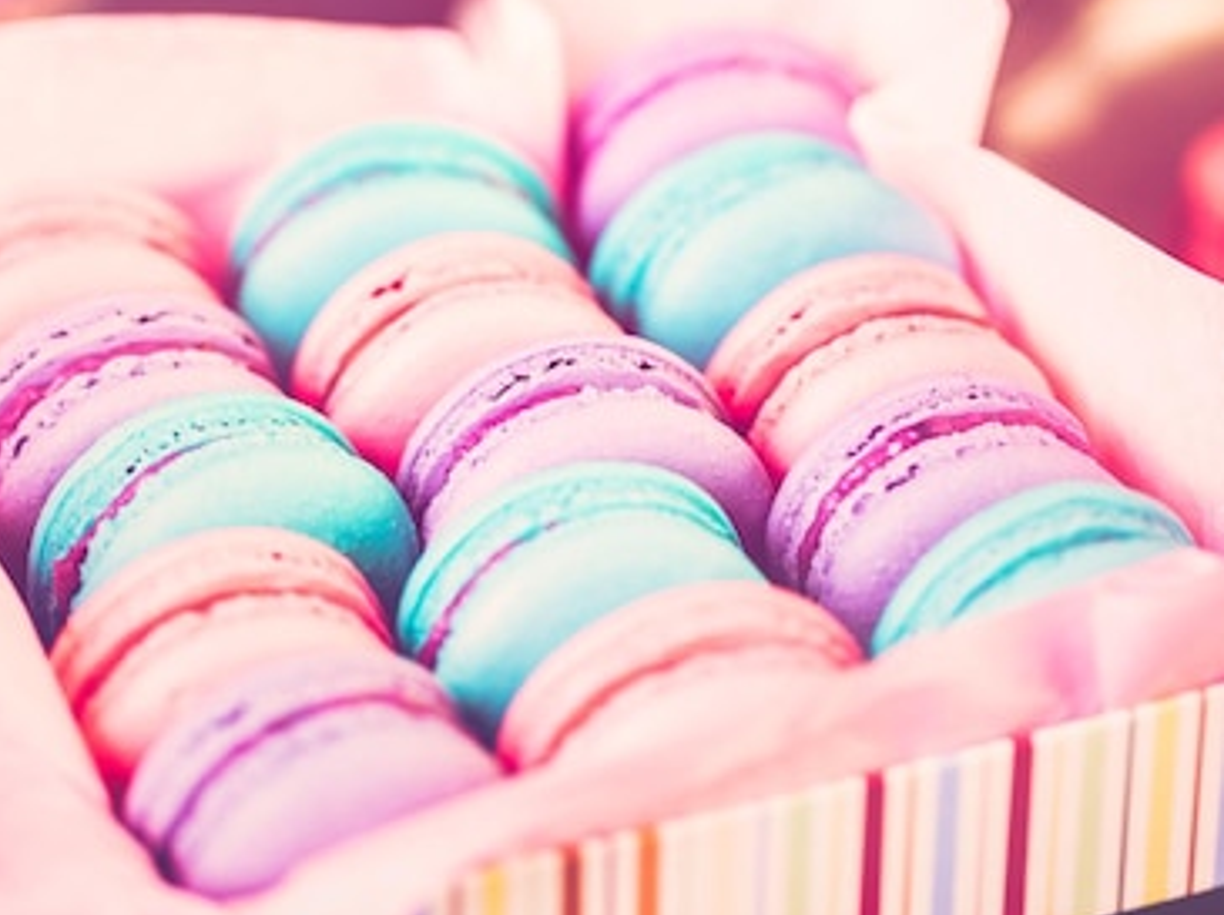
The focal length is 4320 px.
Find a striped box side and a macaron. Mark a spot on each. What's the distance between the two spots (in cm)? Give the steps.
Striped box side: at (943, 856), depth ≈ 50.7 cm
Macaron: at (212, 494), depth ≈ 54.5 cm
Offset in the image plane ≈ 9.7 cm
Depth offset = 54.5 - 50.7 = 3.8 cm
Straight-line distance = sqrt(offset in the image plane^2 + depth offset^2) = sqrt(9.7^2 + 3.8^2) = 10.4 cm
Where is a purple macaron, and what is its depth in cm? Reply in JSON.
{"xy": [578, 430], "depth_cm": 55.7}
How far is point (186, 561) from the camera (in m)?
0.531
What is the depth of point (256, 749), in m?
0.502
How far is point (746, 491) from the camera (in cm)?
57.1
